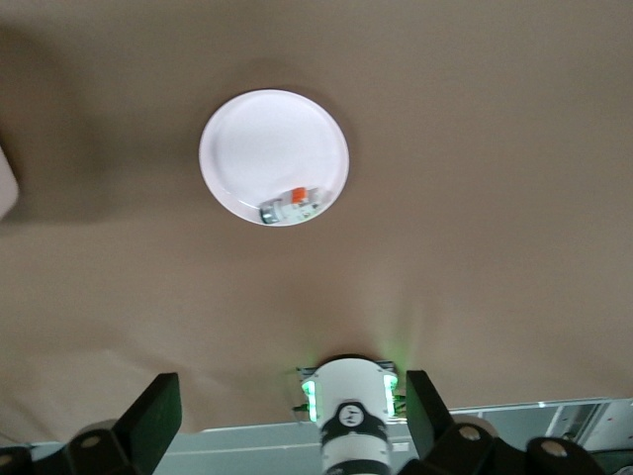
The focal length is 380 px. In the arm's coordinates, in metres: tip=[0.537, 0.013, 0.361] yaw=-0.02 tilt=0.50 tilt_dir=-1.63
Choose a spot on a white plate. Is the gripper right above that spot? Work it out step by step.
White plate: pixel (271, 142)
Spot straight below the gripper: (310, 114)
Gap right in the image ~ -0.050 m
Gap up in the image ~ -0.036 m
Image right, in the arm's axes = (cos(yaw), sin(yaw)) = (cos(-0.02), sin(-0.02)) = (1.000, -0.020)
Image up, in the arm's axes = (-sin(yaw), cos(yaw)) = (0.020, 1.000)
Move = gap right * image right + gap up * image up = -0.050 * (1.000, -0.020) + (-0.036) * (0.020, 1.000) = (-0.051, -0.035) m
Target = tip + move = (0.537, 0.013) + (-0.051, -0.035) = (0.486, -0.022) m
Length of the move = sqrt((-0.051)**2 + (-0.035)**2) = 0.062 m
Lined up (within 0.02 m)? 0.062 >= 0.02, so no
